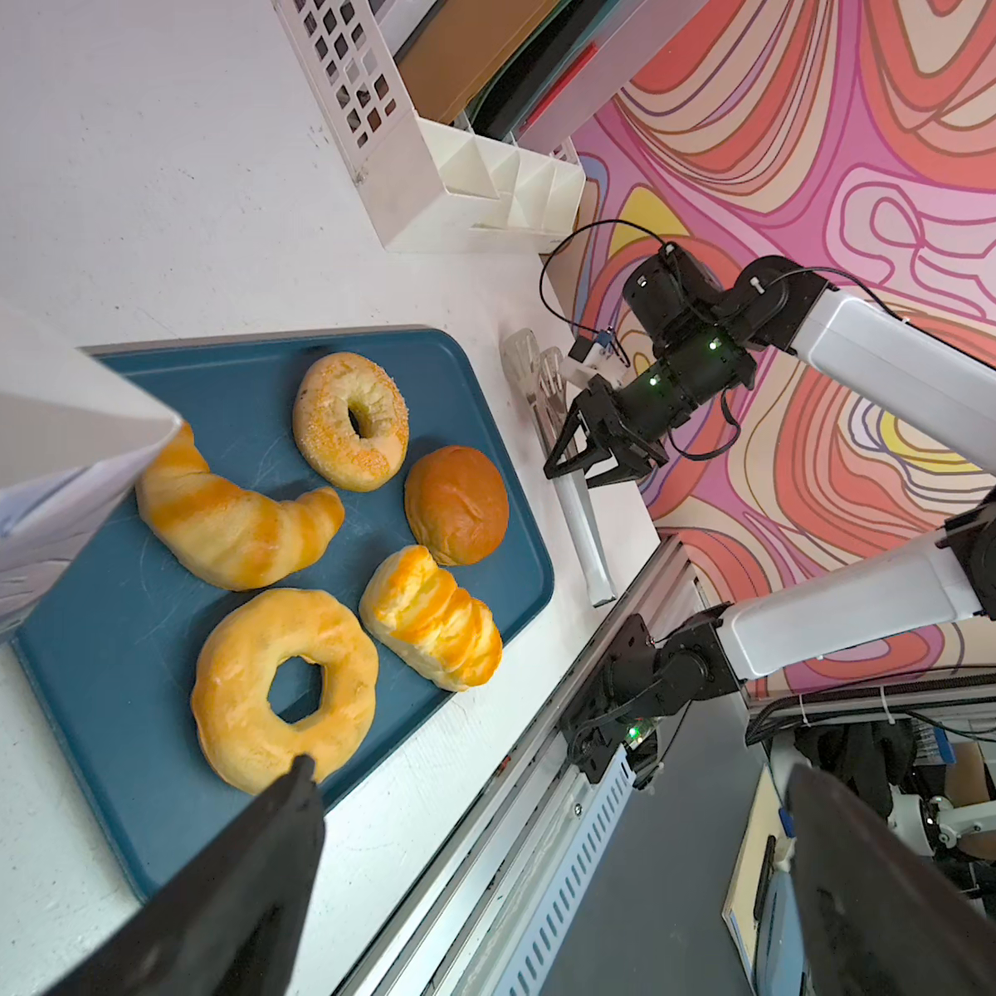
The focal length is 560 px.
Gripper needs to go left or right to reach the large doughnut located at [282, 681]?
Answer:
left
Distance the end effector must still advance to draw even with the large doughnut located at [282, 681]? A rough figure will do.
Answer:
around 7 in
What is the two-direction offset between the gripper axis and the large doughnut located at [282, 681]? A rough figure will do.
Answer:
left by 6 in; down by 6 in
